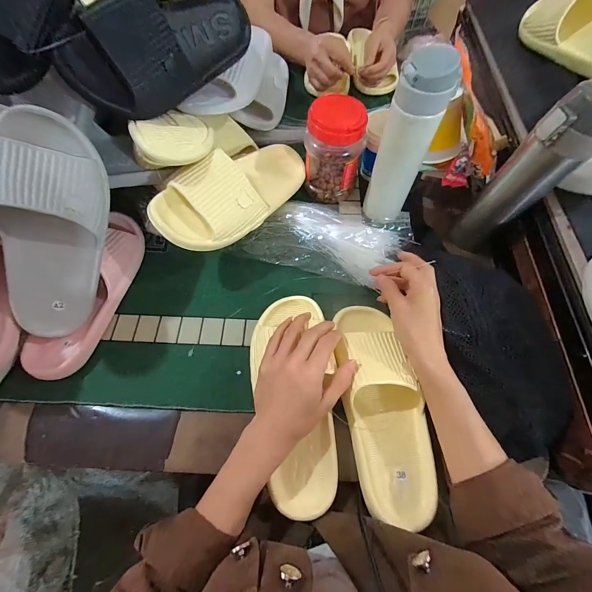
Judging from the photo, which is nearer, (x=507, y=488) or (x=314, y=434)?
(x=507, y=488)

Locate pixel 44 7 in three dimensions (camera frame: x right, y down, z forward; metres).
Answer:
(-0.270, -0.310, 0.308)

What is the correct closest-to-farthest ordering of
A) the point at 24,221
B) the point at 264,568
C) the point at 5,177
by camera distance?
the point at 264,568 < the point at 5,177 < the point at 24,221

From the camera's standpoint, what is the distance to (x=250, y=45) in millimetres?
456

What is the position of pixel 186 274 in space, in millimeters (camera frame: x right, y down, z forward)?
(-174, -33, 455)

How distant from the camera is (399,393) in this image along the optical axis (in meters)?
0.35

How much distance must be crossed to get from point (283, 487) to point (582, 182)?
0.50 m

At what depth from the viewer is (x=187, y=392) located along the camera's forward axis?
14.68 inches

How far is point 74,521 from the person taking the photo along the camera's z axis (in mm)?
478

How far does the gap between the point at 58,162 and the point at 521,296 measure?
61.3 cm

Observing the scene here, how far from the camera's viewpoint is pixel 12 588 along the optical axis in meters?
0.40

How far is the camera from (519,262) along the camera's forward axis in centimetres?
42.2

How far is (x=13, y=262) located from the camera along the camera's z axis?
0.33 meters

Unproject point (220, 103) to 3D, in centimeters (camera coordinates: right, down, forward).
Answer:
(-12.3, -31.3, 46.6)

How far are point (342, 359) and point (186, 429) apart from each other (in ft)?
0.70

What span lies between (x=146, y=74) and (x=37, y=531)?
27.10 inches

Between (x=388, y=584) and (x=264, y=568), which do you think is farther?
(x=388, y=584)

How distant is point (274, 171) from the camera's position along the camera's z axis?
0.47 metres

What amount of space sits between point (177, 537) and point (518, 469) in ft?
1.08

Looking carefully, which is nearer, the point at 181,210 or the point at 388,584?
the point at 388,584

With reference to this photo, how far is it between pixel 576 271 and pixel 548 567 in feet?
0.98

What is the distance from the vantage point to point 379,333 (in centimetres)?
36.3

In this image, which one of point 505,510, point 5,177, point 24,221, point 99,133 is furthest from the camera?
point 99,133
